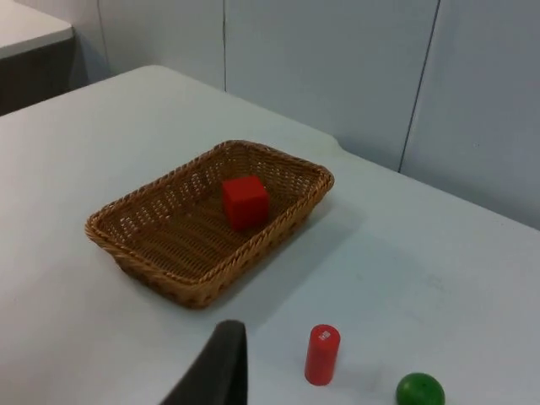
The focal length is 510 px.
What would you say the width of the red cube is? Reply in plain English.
Something like 6.0 cm.
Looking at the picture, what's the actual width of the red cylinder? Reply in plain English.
Something like 2.7 cm.
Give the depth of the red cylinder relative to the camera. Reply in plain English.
Somewhere near 48.1 cm.
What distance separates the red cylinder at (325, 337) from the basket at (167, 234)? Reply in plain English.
Approximately 27.4 cm.
